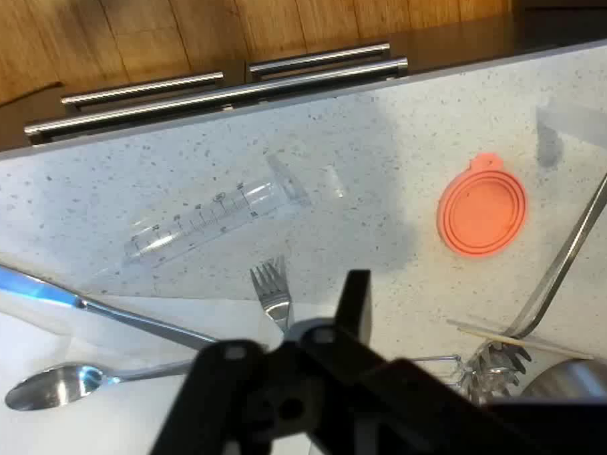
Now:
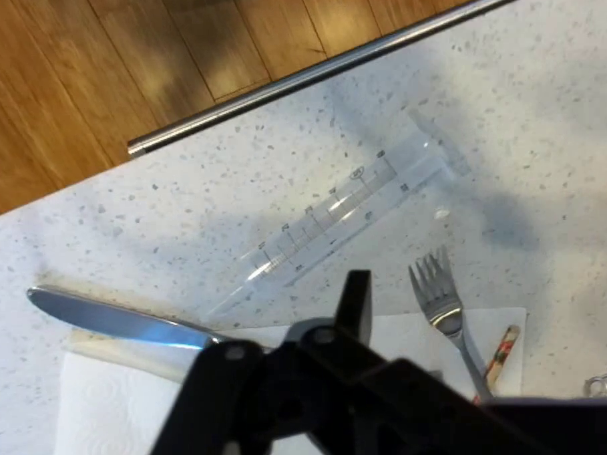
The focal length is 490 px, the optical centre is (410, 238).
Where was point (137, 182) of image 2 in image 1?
[33, 172]
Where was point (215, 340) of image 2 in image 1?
[85, 302]
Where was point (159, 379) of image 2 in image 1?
[29, 326]
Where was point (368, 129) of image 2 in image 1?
[235, 164]
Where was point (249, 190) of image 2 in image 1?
[130, 192]
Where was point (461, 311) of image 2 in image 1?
[289, 303]
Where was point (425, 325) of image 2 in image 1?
[260, 311]
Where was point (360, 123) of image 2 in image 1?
[229, 158]
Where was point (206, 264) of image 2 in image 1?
[84, 243]
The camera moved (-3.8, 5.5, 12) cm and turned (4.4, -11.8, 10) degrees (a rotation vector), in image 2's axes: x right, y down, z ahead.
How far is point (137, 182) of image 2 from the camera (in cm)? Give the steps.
Same point in image 1: (33, 172)
Lens distortion: small
With the camera's turn undone = (33, 172) rotated by (-4.4, 11.8, -10) degrees = (172, 266)
Shift in y = 266 - 182 = 84 px
Pixels from centre = 266 - 238 = 28 px
Depth = (focal length × move down - pixels from centre × move ahead) / shift = (490 × 5.5 - 28 × 12) / 84 = (2695 - 336) / 84 = 2359 / 84 = 28.1 cm
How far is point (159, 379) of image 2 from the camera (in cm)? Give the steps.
Same point in image 1: (29, 326)
Lens distortion: small
With the camera's turn undone = (29, 326) rotated by (-4.4, 11.8, -10) degrees = (185, 403)
Shift in x = 185 - 159 = 26 px
Pixels from centre = 185 - 410 = -225 px
Depth = (focal length × move right - pixels from centre × move ahead) / shift = (490 × (-3.8) - (-225) × 12) / 26 = (-1862 - (-2700)) / 26 = 838 / 26 = 32.2 cm
